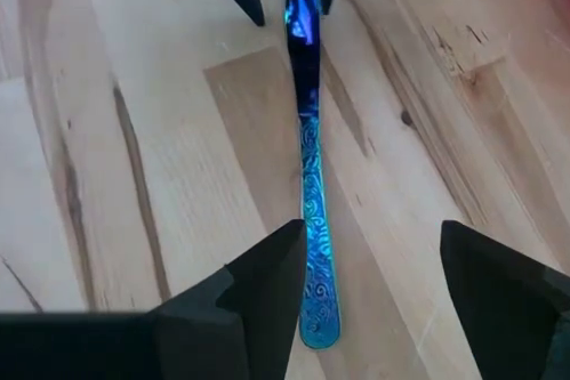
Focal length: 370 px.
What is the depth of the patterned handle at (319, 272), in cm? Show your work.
Actual size ≈ 10.0 cm
Endpoints: (319, 140), (319, 348)
Apparent size = 348 − 140 = 208 px
Depth = focal length × actual size / apparent size = 370 × 10.0 / 208 = 17.8 cm
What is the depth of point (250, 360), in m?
0.060
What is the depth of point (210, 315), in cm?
5.6
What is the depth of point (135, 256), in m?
0.175
